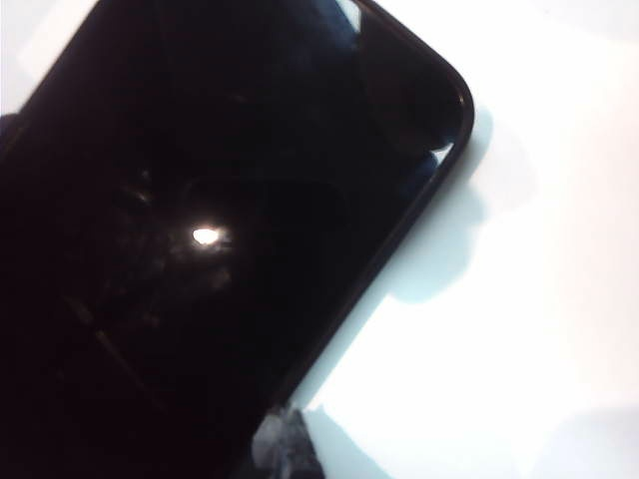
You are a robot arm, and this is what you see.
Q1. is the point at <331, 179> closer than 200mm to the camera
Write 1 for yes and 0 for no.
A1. 1

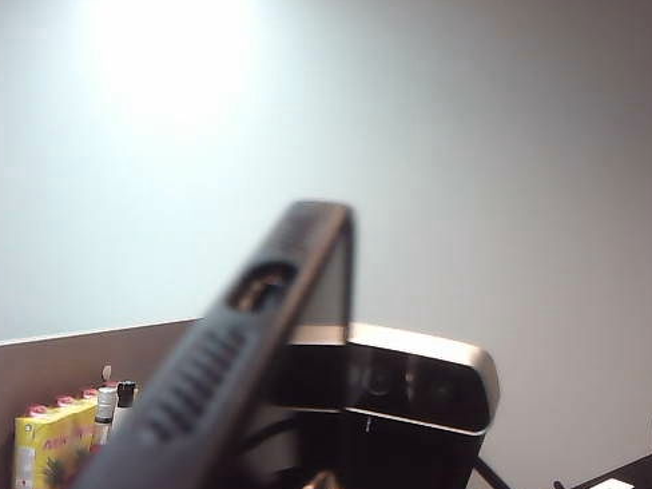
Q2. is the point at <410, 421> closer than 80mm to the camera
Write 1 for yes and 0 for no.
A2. 0

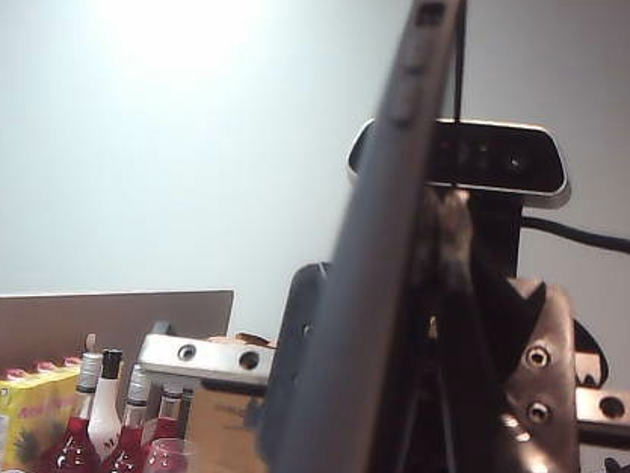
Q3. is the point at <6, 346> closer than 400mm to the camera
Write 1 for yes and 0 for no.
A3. 0

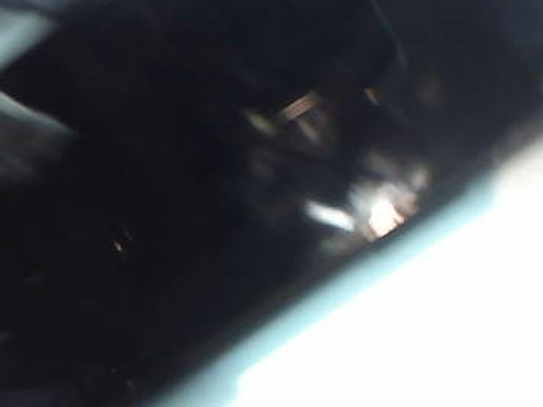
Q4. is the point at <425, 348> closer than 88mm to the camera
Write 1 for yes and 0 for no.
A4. 0

